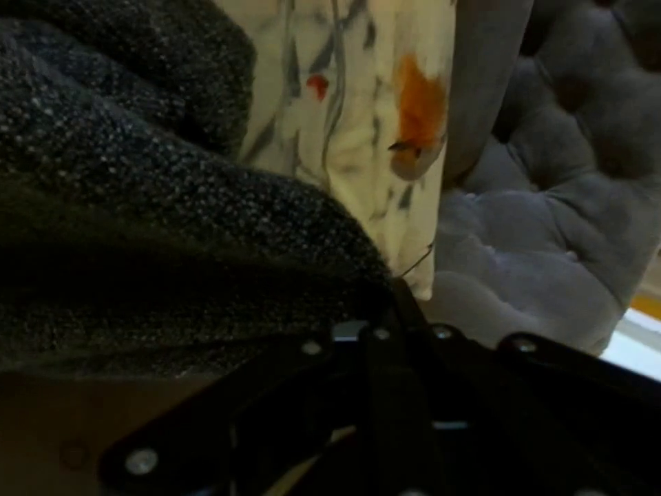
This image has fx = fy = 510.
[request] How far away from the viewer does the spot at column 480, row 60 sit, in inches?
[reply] 32 in
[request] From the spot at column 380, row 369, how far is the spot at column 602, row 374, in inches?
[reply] 2 in
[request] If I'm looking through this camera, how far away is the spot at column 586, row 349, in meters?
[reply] 0.89 m
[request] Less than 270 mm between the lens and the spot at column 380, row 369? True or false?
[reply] true
